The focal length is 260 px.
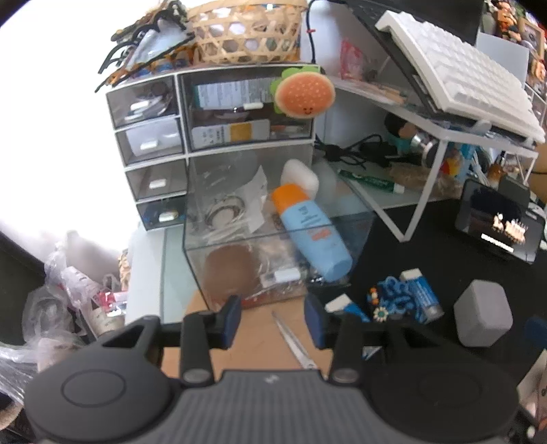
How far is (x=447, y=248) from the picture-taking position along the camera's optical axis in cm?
27.7

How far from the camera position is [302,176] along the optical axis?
27.7 cm

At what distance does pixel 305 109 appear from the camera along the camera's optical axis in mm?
224

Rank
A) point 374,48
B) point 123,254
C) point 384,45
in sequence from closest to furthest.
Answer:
point 384,45 → point 374,48 → point 123,254

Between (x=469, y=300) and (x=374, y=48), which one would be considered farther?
(x=374, y=48)

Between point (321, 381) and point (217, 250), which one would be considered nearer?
point (321, 381)

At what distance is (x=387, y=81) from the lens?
0.299m

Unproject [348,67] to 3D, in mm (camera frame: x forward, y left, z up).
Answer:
(246, -94, 212)

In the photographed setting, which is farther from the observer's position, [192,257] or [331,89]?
[331,89]

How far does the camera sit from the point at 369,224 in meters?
0.186

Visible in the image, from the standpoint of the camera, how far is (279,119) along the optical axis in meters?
0.257

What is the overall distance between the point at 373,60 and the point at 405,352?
39.8 centimetres

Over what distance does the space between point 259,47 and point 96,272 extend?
1.957ft

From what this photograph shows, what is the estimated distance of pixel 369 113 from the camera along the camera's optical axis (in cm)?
42.9

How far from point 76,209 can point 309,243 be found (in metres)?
0.484

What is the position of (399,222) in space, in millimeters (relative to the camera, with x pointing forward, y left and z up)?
(314, -175, 24)

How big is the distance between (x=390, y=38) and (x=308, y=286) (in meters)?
0.283

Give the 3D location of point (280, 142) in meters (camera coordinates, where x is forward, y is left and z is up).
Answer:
(0.273, -0.011, 0.111)

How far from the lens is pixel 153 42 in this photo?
0.655ft

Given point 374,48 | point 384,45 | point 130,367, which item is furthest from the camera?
point 374,48

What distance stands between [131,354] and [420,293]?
249 mm

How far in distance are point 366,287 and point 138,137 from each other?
28.4cm

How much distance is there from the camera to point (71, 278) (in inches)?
14.46
